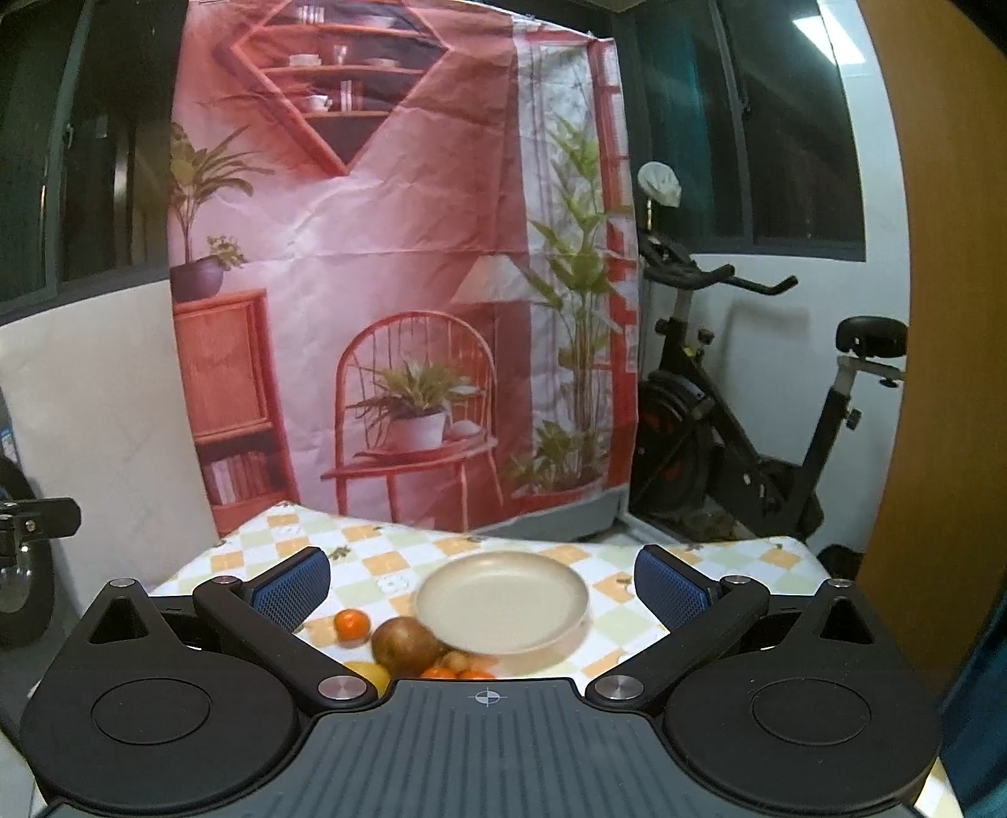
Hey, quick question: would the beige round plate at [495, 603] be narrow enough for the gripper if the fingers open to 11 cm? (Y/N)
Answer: N.
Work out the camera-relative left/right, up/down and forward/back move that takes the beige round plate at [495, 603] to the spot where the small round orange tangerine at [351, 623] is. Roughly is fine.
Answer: Left by 16 cm, down by 1 cm, back by 6 cm.
